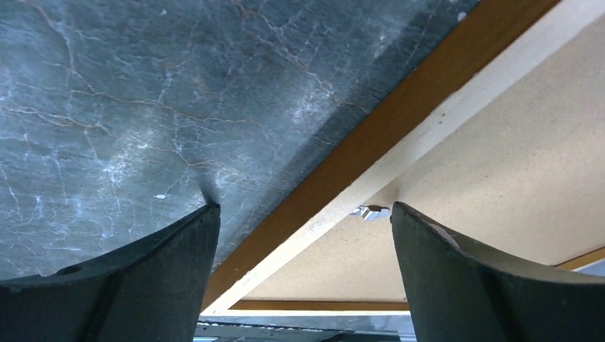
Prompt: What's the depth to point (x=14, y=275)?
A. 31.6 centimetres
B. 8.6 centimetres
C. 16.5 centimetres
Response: C

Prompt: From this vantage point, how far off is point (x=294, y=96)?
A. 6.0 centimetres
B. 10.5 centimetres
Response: B

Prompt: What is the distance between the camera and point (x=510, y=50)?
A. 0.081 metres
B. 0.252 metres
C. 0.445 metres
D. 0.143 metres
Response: A

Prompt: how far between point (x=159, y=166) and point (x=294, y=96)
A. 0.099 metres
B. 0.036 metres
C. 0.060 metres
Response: C

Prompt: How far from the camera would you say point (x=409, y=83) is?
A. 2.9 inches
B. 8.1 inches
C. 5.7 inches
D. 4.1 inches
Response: D

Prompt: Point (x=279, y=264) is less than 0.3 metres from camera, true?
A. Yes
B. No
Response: A

